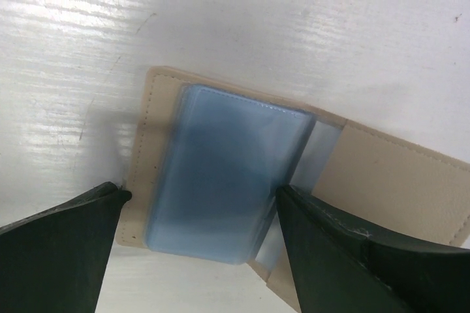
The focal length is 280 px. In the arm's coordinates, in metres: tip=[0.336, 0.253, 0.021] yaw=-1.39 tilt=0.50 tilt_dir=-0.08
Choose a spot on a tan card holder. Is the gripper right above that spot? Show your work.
Tan card holder: pixel (399, 185)
Where the gripper would land: (198, 189)
Error right in the picture ≈ 0.077 m
Error up in the picture ≈ 0.020 m
Picture right, in the arm's axes = (cos(yaw), sin(yaw)) = (cos(-1.39), sin(-1.39)) = (0.180, -0.984)
Picture up, in the arm's axes = (-sin(yaw), cos(yaw)) = (0.984, 0.180)
Move = error right × picture right + error up × picture up = 0.077 × (0.180, -0.984) + 0.020 × (0.984, 0.180) = (0.034, -0.072) m
Target = tip + move = (0.336, 0.253) + (0.034, -0.072) = (0.370, 0.181) m
Length of the move = √(0.034² + (-0.072)²) = 0.080 m
Lined up (within 0.02 m)? 0.080 ≥ 0.02, so no
